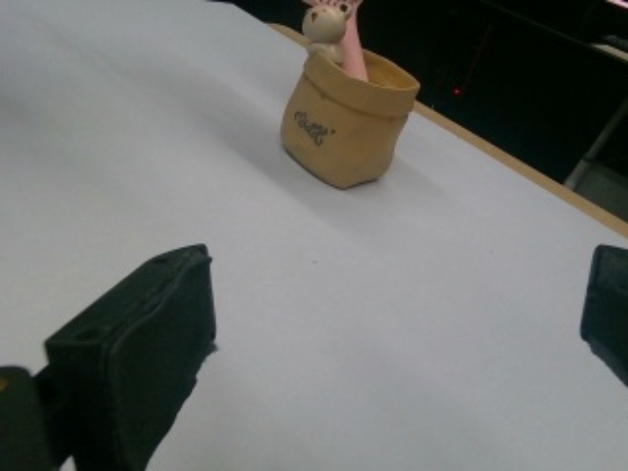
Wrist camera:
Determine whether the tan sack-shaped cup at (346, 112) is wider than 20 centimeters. No
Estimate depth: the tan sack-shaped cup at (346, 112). Close to 26.7 centimeters.
